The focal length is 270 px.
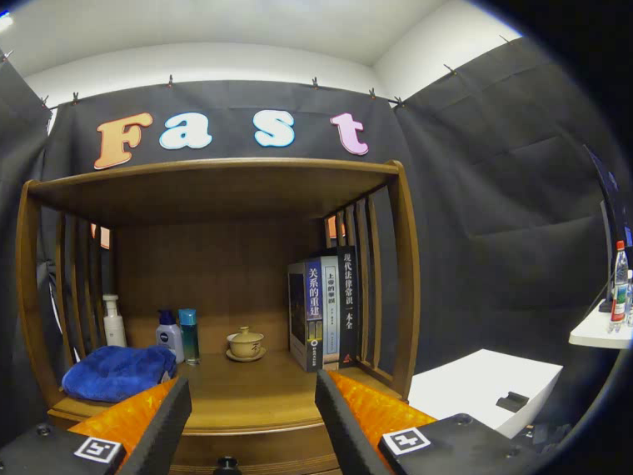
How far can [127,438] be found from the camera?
52 millimetres

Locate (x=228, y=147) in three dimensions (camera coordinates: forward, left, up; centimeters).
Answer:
(108.6, 35.6, 45.7)

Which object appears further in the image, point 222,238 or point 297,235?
point 297,235

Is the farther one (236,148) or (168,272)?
(236,148)

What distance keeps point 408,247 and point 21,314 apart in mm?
567

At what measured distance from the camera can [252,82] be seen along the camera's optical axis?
119.7 cm

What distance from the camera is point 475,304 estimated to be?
1.11 meters

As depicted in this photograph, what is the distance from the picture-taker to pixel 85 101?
0.90 metres

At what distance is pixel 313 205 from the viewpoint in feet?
1.92

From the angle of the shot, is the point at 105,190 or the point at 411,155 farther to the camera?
the point at 411,155

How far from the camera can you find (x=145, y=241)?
59.1cm

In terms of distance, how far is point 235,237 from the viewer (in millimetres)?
665

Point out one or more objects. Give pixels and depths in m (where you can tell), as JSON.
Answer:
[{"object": "wooden cabinet", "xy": [405, 292], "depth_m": 0.378}, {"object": "wooden countertop", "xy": [251, 392], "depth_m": 0.385}, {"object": "white box", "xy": [480, 387]}, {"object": "white pump bottle", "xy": [114, 321], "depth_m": 0.439}, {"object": "dark drawer knob", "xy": [226, 467], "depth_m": 0.234}, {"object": "blue-capped bottle", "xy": [169, 335], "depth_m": 0.494}]

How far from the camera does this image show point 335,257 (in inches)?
20.75

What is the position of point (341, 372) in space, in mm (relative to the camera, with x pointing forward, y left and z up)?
(473, -64, -297)

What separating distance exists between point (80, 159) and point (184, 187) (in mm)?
1048

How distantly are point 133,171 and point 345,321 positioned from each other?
1.542ft

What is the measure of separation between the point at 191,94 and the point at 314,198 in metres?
1.09
